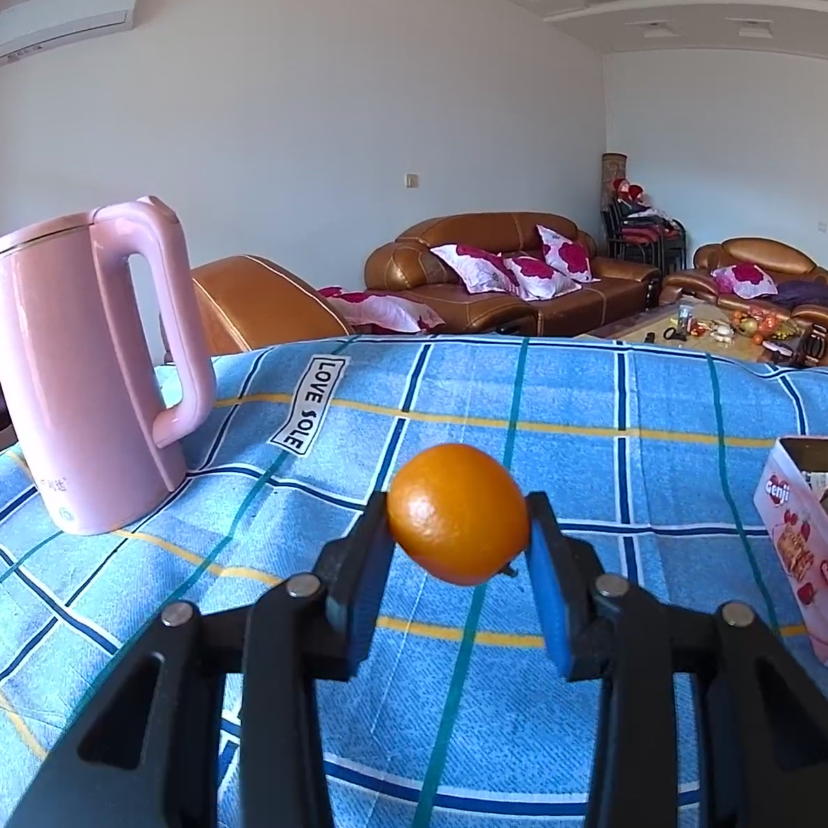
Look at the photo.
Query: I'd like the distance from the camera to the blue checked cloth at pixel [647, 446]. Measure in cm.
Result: 27.7 cm.
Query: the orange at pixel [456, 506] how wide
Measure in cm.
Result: 3.6 cm.
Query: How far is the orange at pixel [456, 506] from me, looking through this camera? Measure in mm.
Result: 100 mm.
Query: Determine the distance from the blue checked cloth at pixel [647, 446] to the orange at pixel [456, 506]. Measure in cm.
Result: 22.1 cm.
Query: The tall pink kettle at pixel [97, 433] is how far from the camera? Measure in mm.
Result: 209 mm.
